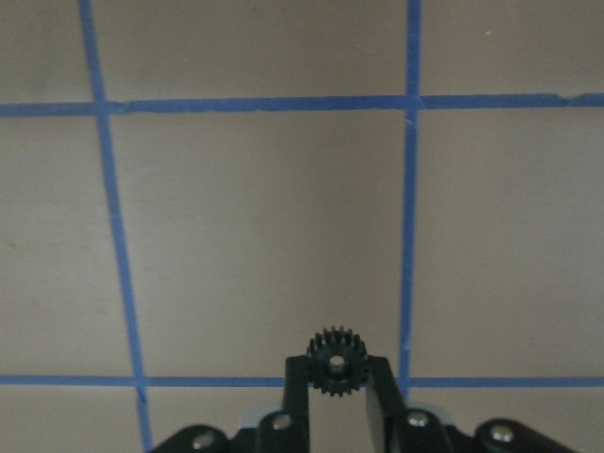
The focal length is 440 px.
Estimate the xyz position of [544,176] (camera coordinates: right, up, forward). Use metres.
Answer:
(0.184, 0.040, 0.334)

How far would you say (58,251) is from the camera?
0.363 meters

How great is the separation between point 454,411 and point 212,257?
25.4cm

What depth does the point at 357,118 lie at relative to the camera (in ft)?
1.074

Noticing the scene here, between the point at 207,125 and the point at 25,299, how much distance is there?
0.221 meters

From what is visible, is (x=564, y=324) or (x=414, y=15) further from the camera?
(x=564, y=324)

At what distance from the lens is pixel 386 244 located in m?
0.353

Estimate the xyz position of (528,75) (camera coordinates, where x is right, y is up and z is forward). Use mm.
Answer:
(163, 110, 315)

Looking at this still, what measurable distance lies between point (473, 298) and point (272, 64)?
9.66 inches

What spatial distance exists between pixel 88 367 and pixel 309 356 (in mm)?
313

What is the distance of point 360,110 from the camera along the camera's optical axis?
32.6 centimetres

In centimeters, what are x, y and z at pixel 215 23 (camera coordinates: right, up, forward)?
(-6.3, 14.7, 31.3)

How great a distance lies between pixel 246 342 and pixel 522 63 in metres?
0.307

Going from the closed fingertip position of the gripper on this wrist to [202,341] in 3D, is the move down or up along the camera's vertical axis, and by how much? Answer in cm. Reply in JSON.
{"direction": "down", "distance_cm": 4.1}

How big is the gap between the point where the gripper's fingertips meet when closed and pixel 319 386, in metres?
0.006

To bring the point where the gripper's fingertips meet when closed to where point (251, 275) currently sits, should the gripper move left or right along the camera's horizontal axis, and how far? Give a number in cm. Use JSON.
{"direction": "left", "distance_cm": 5.5}

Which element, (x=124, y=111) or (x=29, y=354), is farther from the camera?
(x=29, y=354)

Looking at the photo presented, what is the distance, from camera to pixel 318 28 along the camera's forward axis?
312 millimetres

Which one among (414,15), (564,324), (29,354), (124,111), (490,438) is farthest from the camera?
(29,354)

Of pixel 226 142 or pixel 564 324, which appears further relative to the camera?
pixel 564 324

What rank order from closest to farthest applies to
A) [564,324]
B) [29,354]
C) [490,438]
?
[490,438], [564,324], [29,354]

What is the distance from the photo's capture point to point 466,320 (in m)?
0.368

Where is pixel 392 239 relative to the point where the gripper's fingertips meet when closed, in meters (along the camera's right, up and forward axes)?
(0.059, 0.049, 0.191)

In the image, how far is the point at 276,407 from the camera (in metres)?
0.396

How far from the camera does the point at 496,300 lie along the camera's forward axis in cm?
36.3

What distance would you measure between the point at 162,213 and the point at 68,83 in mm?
118

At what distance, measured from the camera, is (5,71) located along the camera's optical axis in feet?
1.071
